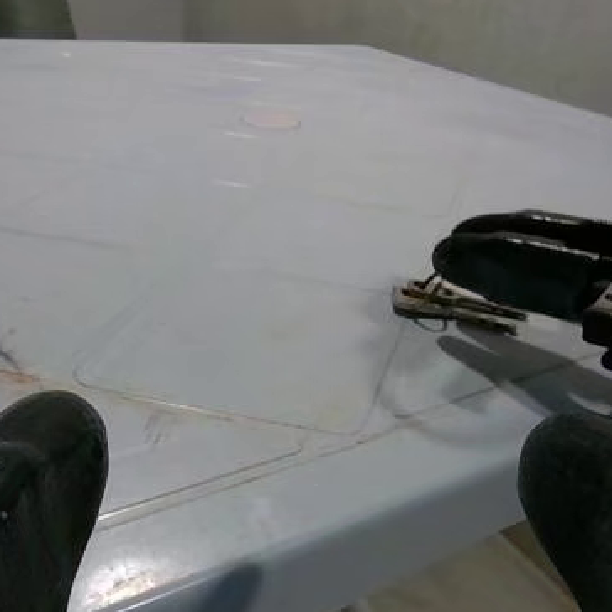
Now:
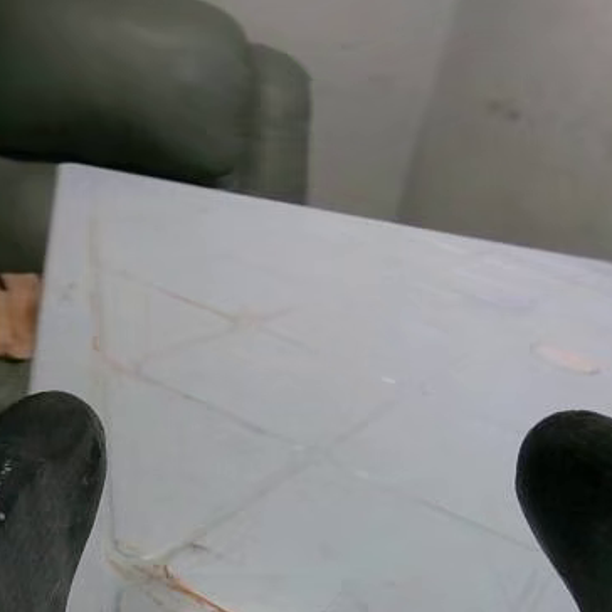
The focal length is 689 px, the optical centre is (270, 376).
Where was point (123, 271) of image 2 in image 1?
out of view
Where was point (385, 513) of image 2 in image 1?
[38, 254]
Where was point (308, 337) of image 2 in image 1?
[0, 143]
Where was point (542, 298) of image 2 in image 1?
[270, 79]
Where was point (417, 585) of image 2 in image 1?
[52, 295]
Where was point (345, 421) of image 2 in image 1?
[19, 198]
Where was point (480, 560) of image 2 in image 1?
[120, 270]
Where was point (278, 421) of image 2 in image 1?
out of view
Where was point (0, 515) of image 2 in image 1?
on the gripper
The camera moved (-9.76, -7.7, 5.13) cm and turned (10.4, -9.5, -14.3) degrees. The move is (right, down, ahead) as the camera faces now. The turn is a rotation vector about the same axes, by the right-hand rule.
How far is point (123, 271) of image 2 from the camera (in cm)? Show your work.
Match in image 1: out of view, so can't triangulate
Depth by eye ≈ 50.2 cm
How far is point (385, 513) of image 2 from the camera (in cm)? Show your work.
Match in image 1: (38, 254)
Lens distortion: small
Without the rotation = (38, 254) rotated by (-10.4, 9.5, 14.3) degrees = (182, 345)
Parallax in x = 182 − 385 = -203 px
Pixels from centre = 182 − 270 = -88 px
Depth = (focal length × move right − pixels from centre × move ahead) ÷ parallax = (689 × (-9.76) − (-88) × 5.13) ÷ (-203) = (-6724.64 − (-451.44)) ÷ (-203) = -6273.2 ÷ (-203) = 30.9 cm
